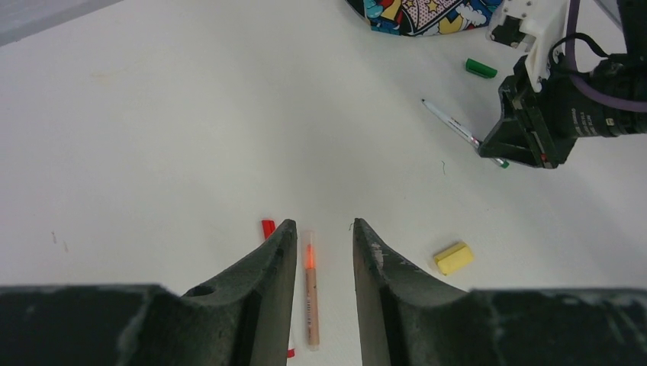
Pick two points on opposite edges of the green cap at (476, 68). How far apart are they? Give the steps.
True size ≈ 4.2 cm
Endpoints: (465, 63), (494, 76)
Apparent size = √((494 − 465)² + (76 − 63)²) = 32 px
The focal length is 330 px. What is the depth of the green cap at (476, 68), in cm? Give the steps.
Distance from the camera = focal length × true size ÷ apparent size = 330 × 4.2 ÷ 32 = 43.3 cm
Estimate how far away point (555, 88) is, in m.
0.277
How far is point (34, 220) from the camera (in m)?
0.338
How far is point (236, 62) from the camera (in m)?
0.407
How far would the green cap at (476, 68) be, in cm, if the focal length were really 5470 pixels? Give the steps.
Distance from the camera = focal length × true size ÷ apparent size = 5470 × 4.2 ÷ 32 = 717.9 cm
